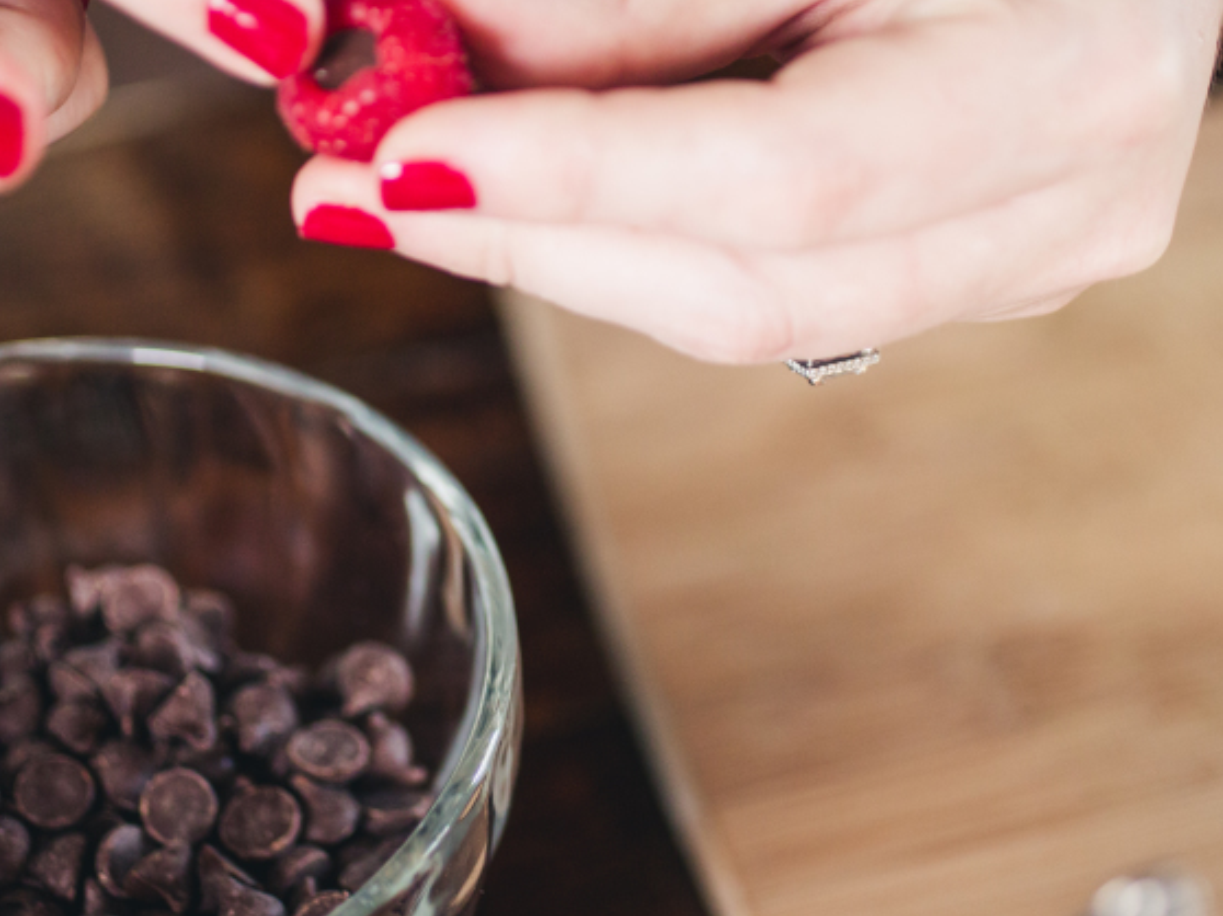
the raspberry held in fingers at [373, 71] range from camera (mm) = 189
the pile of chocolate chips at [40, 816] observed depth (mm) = 213
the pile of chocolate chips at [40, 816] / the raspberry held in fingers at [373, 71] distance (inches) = 3.9
